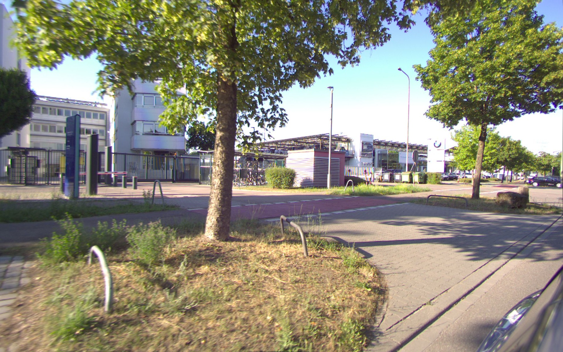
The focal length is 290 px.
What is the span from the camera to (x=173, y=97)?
5853 mm

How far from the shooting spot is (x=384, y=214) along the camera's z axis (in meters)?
9.17

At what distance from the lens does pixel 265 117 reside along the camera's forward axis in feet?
19.5

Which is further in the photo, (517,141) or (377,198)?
(517,141)

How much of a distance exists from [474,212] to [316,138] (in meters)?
55.4

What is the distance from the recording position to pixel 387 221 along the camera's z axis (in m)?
8.11

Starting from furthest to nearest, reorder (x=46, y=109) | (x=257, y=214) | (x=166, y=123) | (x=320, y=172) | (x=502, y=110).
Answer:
1. (x=46, y=109)
2. (x=320, y=172)
3. (x=502, y=110)
4. (x=257, y=214)
5. (x=166, y=123)

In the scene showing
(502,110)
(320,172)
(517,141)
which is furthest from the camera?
(517,141)

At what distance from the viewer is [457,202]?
1292cm

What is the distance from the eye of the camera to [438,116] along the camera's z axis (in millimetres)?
15878

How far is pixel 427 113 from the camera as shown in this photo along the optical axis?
16.8m

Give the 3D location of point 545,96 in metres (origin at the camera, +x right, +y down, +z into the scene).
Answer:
(12.07, -3.31, 13.10)

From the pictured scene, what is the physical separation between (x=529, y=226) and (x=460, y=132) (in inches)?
1213

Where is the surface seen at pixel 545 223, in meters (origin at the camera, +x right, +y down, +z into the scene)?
(8.01, 1.48, 8.69)

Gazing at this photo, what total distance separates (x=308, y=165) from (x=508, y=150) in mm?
43852

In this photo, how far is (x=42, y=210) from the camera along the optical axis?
7432 mm

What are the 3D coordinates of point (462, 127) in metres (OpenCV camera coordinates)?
(22.19, -5.19, 34.99)

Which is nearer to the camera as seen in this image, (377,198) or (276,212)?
(276,212)

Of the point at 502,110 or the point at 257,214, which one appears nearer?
the point at 257,214

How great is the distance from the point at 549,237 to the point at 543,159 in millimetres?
72023

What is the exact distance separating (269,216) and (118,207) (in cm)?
464

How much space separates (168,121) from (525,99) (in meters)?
18.7

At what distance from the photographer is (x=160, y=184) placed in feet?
30.9
